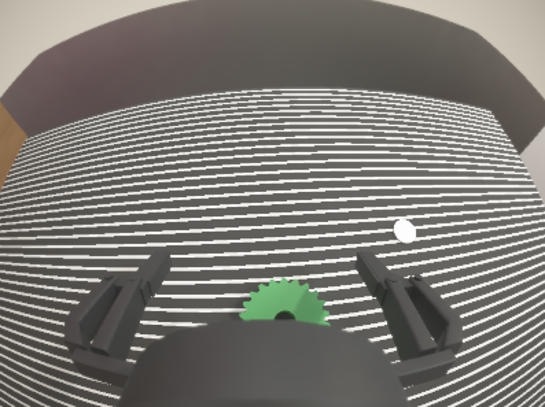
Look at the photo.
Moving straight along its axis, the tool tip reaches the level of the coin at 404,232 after 0.044m.
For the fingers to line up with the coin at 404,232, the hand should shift 0.114m to the right.
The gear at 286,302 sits 0.036m from the gripper's fingertips.
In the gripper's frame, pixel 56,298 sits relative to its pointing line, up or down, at 0.052m down.
